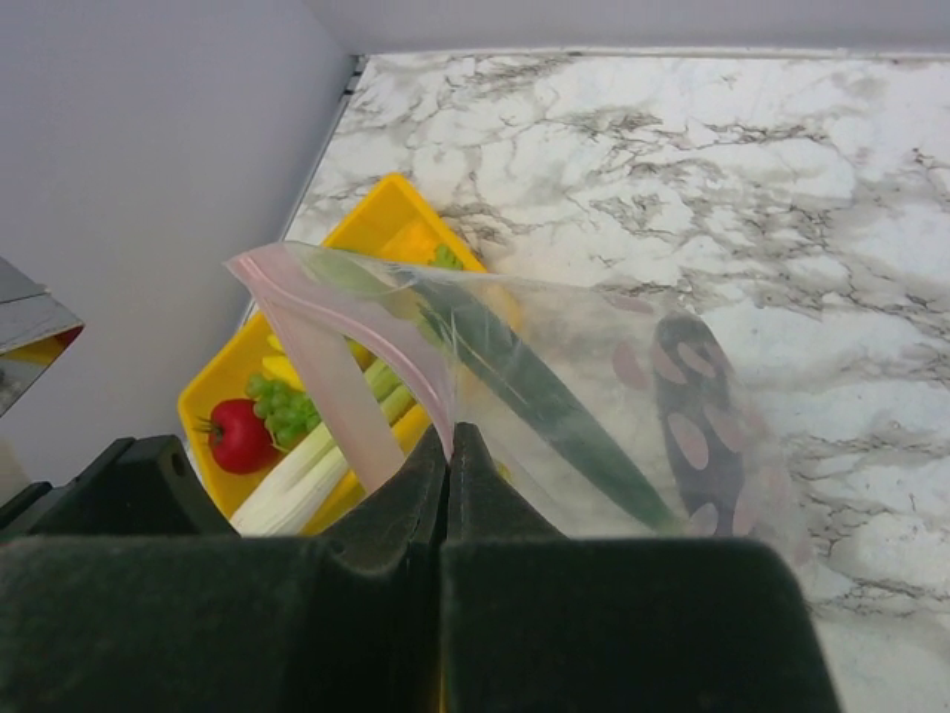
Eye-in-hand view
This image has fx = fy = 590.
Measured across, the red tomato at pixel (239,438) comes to six centimetres.
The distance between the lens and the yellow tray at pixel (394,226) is sixty-six centimetres.
